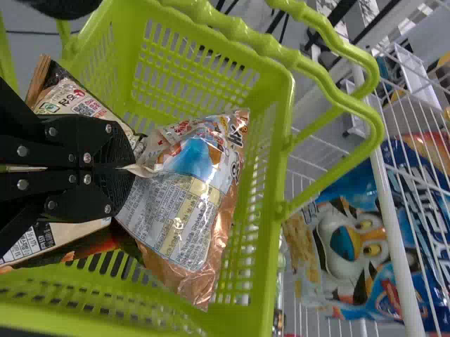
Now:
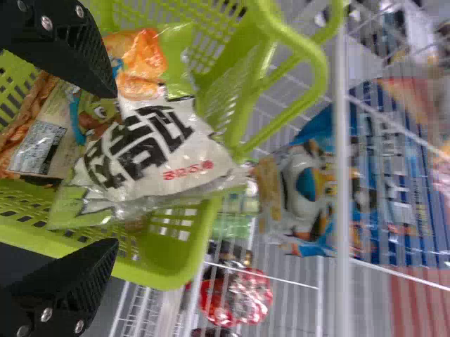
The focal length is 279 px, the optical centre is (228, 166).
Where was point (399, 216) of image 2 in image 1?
[447, 276]
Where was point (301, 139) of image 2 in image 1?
[327, 196]
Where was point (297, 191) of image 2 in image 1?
[333, 251]
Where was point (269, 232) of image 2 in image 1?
[307, 294]
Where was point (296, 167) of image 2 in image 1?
[329, 226]
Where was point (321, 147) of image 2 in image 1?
[353, 205]
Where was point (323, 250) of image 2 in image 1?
[369, 314]
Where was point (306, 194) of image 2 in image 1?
[344, 255]
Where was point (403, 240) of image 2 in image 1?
out of view
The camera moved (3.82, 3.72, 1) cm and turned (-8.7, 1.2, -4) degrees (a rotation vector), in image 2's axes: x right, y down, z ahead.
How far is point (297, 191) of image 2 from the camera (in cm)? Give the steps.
Match in image 1: (333, 251)
Lens distortion: small
Without the rotation = (333, 251) rotated by (8.7, -1.2, 4) degrees = (318, 213)
Disparity in y = 213 - 191 = 22 px
Pixels from centre = 213 - 166 = 47 px
Depth = (focal length * move down - pixels from centre * move ahead) / disparity = (279 * 3.72 - 47 * 1) / 22 = (1037.88 - 47) / 22 = 990.88 / 22 = 45.0 cm
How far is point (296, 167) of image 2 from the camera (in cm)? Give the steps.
Match in image 1: (329, 226)
Lens distortion: small
Without the rotation = (329, 226) rotated by (8.7, -1.2, 4) degrees = (317, 189)
Disparity in y = 189 - 167 = 22 px
Pixels from centre = 189 - 166 = 23 px
Depth = (focal length * move down - pixels from centre * move ahead) / disparity = (279 * 3.72 - 23 * 1) / 22 = (1037.88 - 23) / 22 = 1014.88 / 22 = 46.1 cm
